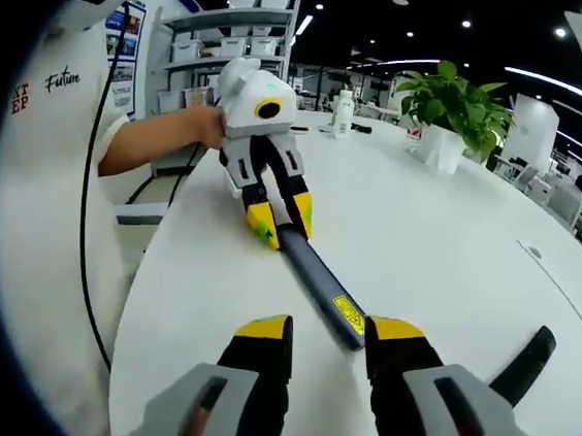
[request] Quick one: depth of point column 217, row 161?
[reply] Around 0.419 metres.
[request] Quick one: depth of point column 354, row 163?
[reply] Around 0.461 metres.
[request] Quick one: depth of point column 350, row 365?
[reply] Around 0.117 metres.
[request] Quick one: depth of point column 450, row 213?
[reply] Around 0.303 metres.
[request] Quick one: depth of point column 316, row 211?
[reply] Around 0.277 metres.
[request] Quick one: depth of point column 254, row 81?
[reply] Around 0.173 metres.
